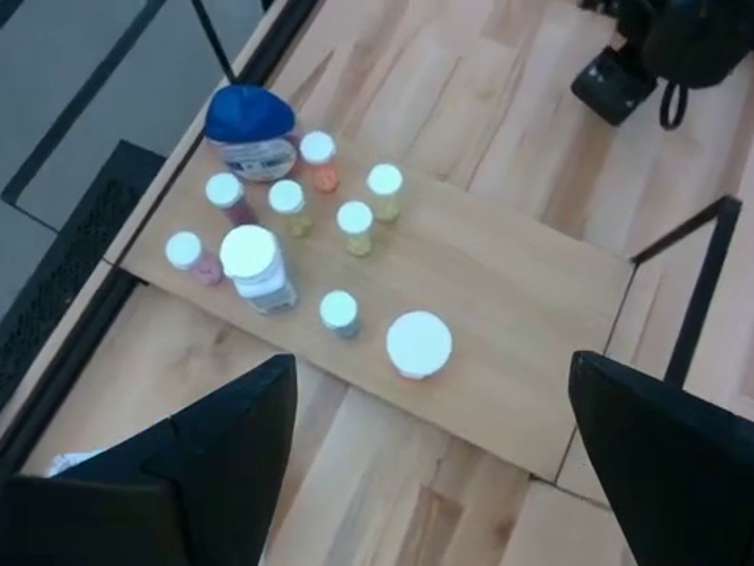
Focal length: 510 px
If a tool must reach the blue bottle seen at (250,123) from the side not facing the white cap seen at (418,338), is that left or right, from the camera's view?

left

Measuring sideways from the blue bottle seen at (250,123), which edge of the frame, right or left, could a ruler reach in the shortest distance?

left

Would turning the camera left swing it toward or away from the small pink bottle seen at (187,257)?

toward

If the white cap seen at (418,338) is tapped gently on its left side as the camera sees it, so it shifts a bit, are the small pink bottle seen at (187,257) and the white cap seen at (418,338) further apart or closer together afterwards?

further apart

